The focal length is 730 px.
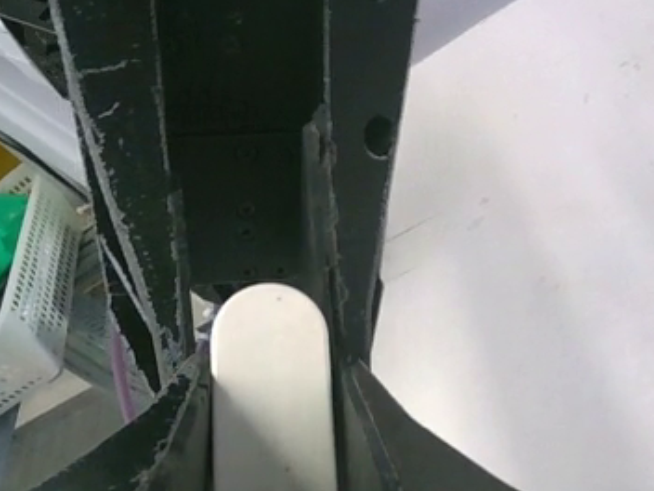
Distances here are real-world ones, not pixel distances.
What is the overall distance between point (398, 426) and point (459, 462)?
0.044 ft

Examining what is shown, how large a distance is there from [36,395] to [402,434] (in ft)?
2.45

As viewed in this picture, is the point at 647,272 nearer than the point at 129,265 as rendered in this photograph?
No

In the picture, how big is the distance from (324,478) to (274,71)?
0.10 m

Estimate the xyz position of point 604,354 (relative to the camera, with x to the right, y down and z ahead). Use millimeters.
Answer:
(157, 62, 415)

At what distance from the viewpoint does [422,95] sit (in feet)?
2.21

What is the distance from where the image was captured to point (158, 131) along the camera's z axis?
6.07 inches

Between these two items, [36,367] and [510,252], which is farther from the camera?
[36,367]

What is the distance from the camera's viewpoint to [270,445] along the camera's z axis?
0.12 m

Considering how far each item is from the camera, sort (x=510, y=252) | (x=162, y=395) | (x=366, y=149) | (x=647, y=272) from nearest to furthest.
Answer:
1. (x=162, y=395)
2. (x=366, y=149)
3. (x=647, y=272)
4. (x=510, y=252)

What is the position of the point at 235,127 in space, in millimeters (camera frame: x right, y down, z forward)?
(-23, -29, 179)

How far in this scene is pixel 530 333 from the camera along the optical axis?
0.45 m

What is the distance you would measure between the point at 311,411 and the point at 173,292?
1.87 inches

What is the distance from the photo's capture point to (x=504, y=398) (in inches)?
17.09

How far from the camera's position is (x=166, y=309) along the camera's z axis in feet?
0.52

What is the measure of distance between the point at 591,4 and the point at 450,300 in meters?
0.29

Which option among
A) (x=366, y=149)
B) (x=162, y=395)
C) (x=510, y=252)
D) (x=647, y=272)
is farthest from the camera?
(x=510, y=252)

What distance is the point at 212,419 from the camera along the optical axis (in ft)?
0.40

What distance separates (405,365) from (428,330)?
29 millimetres

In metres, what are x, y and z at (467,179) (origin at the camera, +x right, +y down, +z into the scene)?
(0.108, -0.050, 0.569)

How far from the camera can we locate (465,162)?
58.3 cm

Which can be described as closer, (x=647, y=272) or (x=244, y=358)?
(x=244, y=358)

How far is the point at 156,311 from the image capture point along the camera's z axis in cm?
15.9
